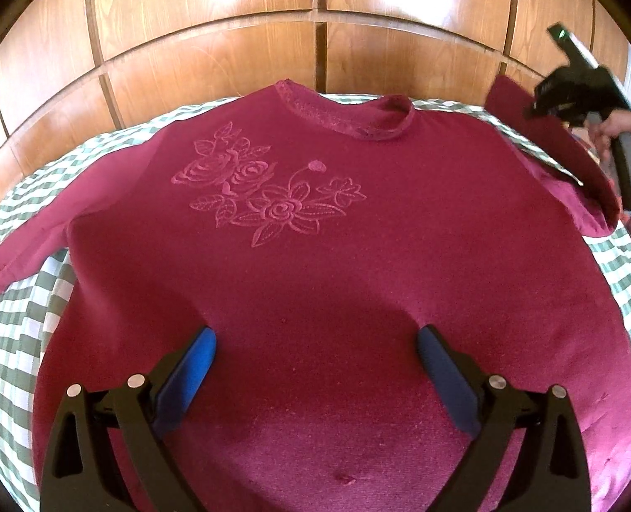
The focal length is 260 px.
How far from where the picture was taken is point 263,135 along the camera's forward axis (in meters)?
0.17

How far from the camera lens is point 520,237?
13.2 centimetres

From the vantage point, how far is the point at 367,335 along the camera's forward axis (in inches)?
3.74

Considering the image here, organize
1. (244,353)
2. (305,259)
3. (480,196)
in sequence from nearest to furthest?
1. (244,353)
2. (305,259)
3. (480,196)

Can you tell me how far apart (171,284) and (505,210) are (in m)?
0.21

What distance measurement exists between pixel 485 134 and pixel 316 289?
0.27 m

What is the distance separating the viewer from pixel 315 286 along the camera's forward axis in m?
0.11

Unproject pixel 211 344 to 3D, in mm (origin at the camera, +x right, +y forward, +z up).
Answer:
(-40, 88, -33)

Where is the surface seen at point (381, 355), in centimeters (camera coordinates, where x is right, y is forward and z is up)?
(2.5, 9.1, -3.8)

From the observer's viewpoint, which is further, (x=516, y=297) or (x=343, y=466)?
(x=516, y=297)

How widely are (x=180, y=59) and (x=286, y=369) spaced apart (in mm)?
430

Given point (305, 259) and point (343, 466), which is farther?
point (305, 259)

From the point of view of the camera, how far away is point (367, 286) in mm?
106

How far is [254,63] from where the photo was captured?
300mm

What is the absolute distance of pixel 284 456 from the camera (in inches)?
2.68

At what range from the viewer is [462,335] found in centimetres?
9.5

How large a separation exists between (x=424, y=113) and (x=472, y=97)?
0.31 m

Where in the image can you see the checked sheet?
(20, 313)

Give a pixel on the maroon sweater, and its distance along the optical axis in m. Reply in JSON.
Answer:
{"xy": [315, 272], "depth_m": 0.109}
